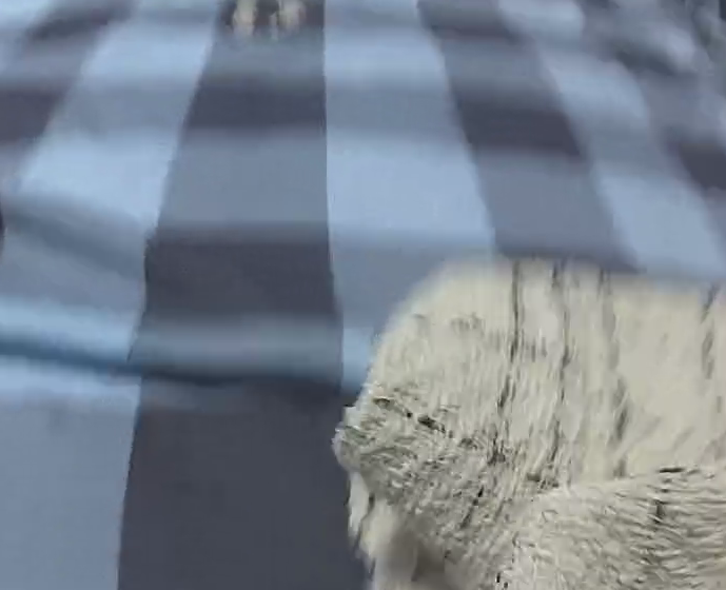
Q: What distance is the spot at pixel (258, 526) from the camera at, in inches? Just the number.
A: 7.2
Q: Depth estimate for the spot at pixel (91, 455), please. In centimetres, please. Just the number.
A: 19.2
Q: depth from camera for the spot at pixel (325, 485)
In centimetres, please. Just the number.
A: 19.6
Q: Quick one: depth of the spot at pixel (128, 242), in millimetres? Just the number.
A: 257
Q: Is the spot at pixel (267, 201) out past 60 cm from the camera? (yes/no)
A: no
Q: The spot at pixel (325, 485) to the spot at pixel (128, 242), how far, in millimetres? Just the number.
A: 133
